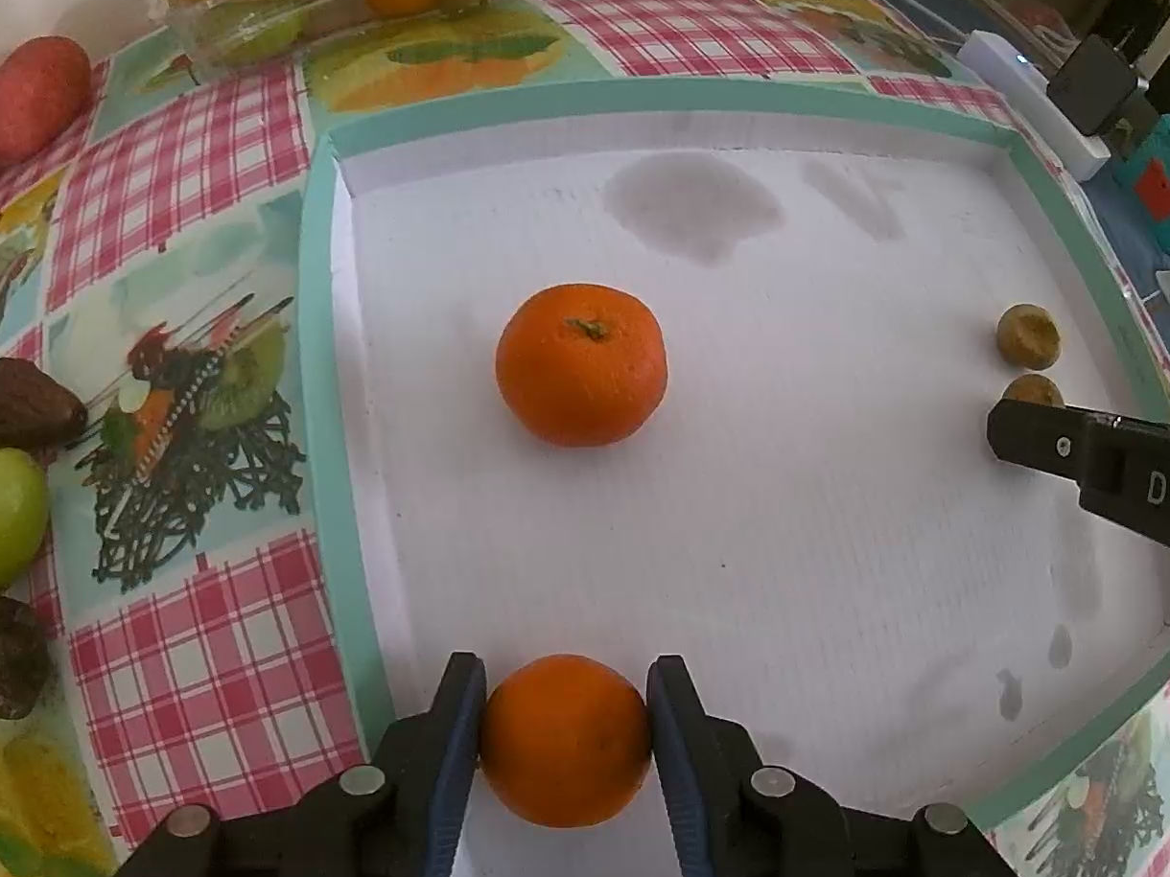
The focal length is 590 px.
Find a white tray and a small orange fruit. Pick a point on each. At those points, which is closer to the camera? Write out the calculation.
White tray: pixel (812, 525), depth ≈ 14.6 cm
Small orange fruit: pixel (583, 352), depth ≈ 11.9 cm
Depths: 11.9 < 14.6
Closer to the camera: small orange fruit
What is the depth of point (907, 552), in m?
0.146
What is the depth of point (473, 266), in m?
0.160
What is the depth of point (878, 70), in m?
0.197
